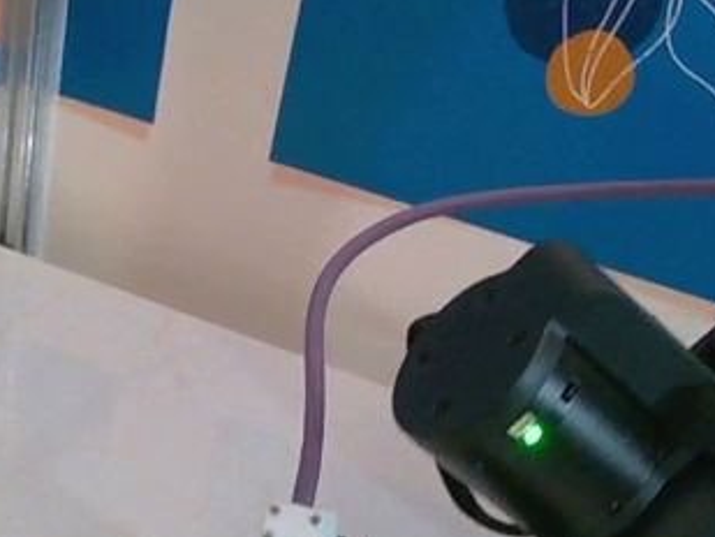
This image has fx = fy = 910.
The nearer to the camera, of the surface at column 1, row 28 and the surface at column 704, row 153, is the surface at column 704, row 153.
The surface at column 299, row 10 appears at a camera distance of 28 inches.
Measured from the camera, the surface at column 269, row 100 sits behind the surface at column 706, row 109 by 4 inches.
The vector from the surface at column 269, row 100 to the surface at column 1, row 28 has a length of 10 inches.
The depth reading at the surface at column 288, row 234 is 31 inches.
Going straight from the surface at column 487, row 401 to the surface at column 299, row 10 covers 22 inches.
